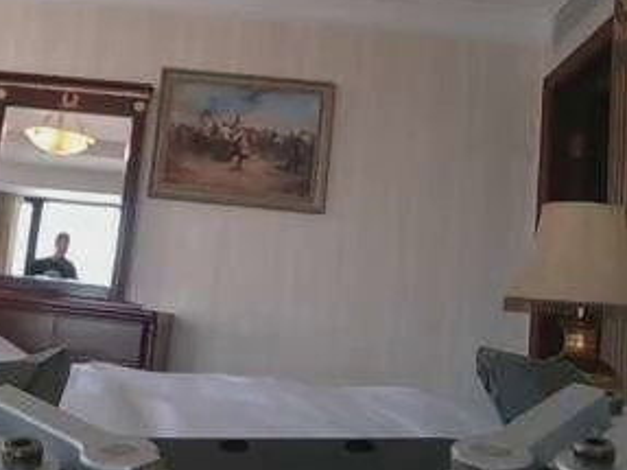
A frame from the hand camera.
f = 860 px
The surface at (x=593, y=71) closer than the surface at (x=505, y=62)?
Yes.
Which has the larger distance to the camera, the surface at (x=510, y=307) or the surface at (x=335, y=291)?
surface at (x=335, y=291)
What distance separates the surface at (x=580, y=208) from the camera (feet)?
8.3
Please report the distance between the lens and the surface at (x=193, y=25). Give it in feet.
12.7
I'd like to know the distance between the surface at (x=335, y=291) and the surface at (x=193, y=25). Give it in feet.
4.5
